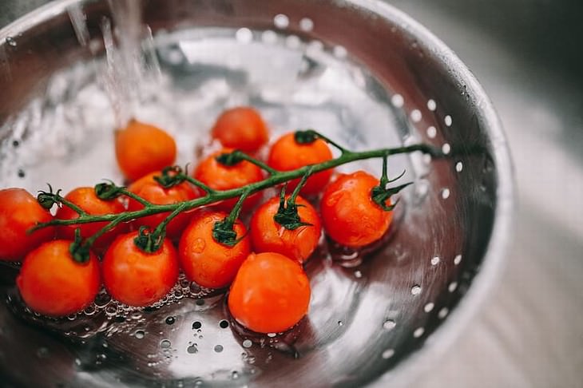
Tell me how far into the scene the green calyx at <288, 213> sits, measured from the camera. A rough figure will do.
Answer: 32 centimeters
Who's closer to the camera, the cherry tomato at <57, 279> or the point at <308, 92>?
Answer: the cherry tomato at <57, 279>
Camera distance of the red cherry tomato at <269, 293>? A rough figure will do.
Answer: 31 centimeters
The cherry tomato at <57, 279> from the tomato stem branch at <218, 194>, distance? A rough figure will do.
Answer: 6 centimeters
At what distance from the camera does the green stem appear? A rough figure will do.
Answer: 33 centimeters
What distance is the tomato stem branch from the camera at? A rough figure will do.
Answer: 32 centimeters
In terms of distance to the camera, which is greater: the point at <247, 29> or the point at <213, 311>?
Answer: the point at <247, 29>
